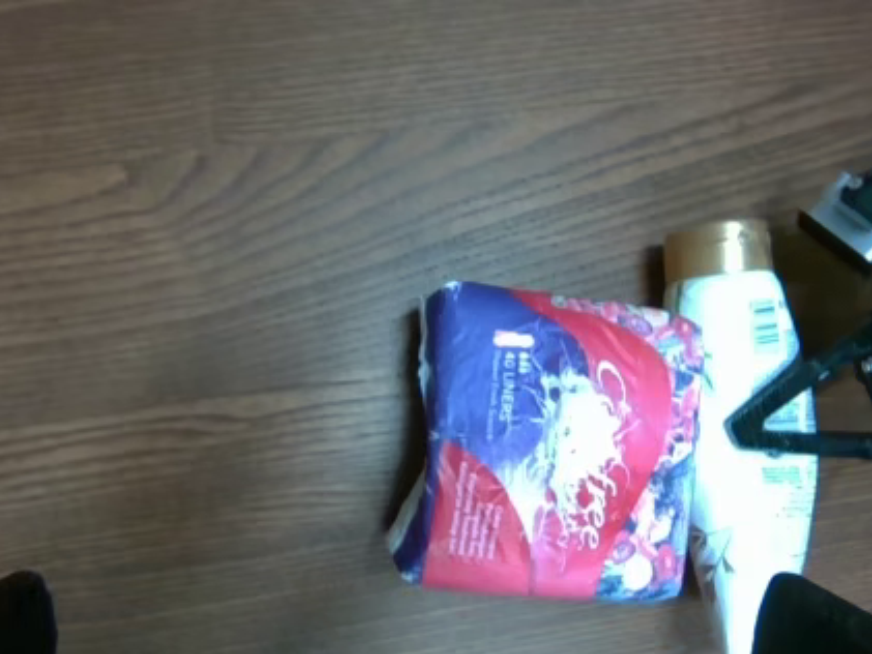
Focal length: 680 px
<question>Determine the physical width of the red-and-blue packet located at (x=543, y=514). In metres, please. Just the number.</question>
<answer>0.116</answer>
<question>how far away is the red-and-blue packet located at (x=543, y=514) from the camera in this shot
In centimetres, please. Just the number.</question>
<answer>28.0</answer>
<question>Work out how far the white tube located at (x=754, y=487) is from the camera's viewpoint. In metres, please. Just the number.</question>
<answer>0.310</answer>
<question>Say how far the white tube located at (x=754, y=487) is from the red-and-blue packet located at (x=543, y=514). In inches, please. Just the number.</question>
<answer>4.3</answer>
